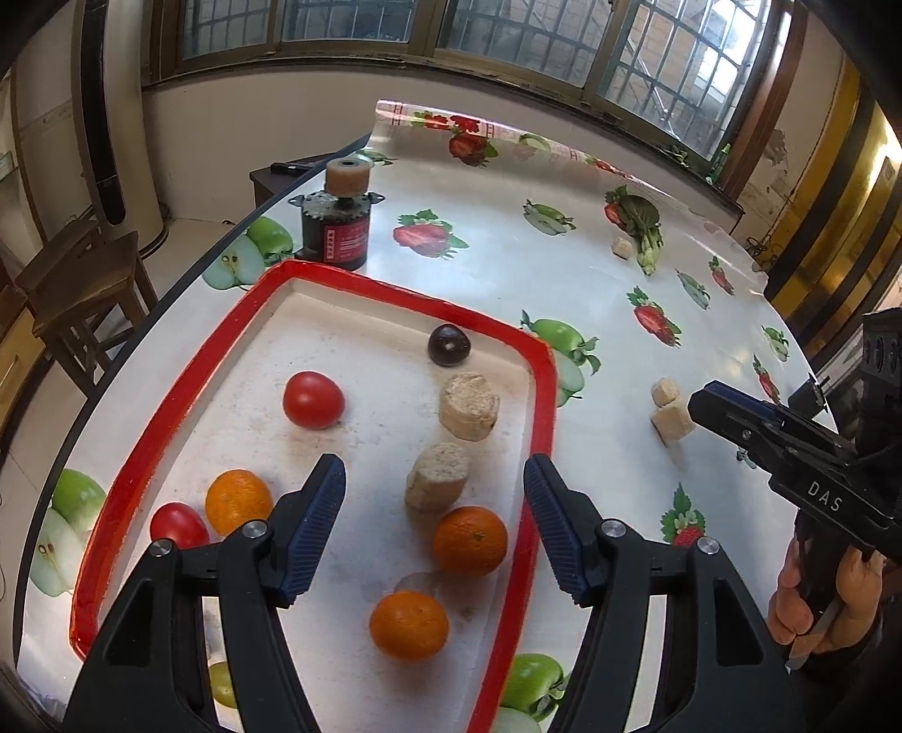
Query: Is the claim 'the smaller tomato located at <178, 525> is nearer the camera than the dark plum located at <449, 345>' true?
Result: Yes.
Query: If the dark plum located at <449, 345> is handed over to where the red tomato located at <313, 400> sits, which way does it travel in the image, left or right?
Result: Left.
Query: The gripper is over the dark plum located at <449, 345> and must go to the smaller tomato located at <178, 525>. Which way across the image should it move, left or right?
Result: Left.
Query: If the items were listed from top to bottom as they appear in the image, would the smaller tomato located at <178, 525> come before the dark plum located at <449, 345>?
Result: No.
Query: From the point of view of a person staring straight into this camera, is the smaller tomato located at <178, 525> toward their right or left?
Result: Right.
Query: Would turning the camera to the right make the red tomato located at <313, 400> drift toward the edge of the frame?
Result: Yes.
